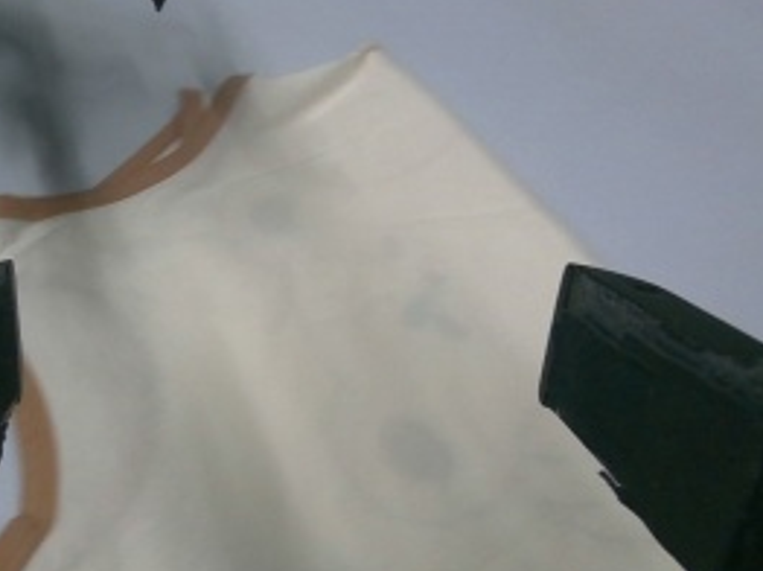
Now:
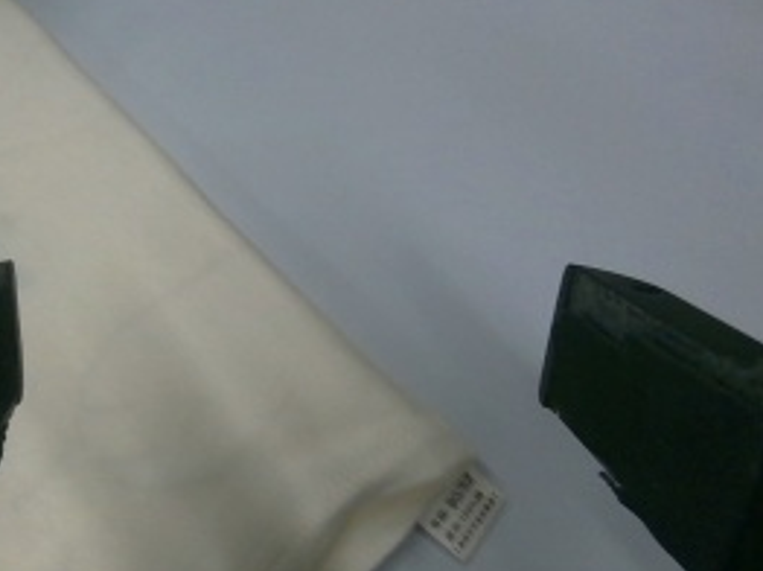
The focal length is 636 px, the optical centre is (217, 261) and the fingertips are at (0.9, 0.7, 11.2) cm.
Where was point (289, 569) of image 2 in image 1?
out of view
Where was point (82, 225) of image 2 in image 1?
[507, 296]
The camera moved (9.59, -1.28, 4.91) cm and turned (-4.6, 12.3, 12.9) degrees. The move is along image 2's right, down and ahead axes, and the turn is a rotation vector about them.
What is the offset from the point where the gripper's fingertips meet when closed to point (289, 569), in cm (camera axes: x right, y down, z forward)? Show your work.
Match in image 1: out of view, so can't triangulate
Estimated depth: about 14.3 cm
Right of the camera = (x - centre x) * depth / focal length = (289 - 217) * 14.3 / 636 = 1.6 cm
Down from the camera = (y - centre y) * depth / focal length = (569 - 261) * 14.3 / 636 = 6.9 cm
Offset = (right, down, depth) - fingertips = (1.6, 6.9, 14.3) - (0.9, 0.7, 11.2) = (0.7, 6.2, 3.1) cm
Is that point where the fingertips would close? no
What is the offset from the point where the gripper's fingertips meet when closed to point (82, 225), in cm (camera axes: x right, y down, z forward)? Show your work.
Match in image 1: (507, 296)
Lens distortion: small
With the camera's turn undone = (507, 296) rotated by (4.6, -12.3, -12.9) degrees = (351, 198)
Parallax in x = 351 - 82 = 269 px
Pixels from centre = 351 - 217 = 134 px
Depth = (focal length * move right - pixels from centre * move ahead) / parallax = (636 * 9.59 - 134 * 4.91) / 269 = (6099.24 - 657.94) / 269 = 5441.3 / 269 = 20.2 cm
Right of the camera = (x - centre x) * depth / focal length = (82 - 217) * 20.2 / 636 = -4.3 cm
Down from the camera = (y - centre y) * depth / focal length = (225 - 261) * 20.2 / 636 = -1.1 cm
Offset = (right, down, depth) - fingertips = (-4.3, -1.1, 20.2) - (0.9, 0.7, 11.2) = (-5.2, -1.8, 9.0) cm
Is that point where the fingertips would close? no
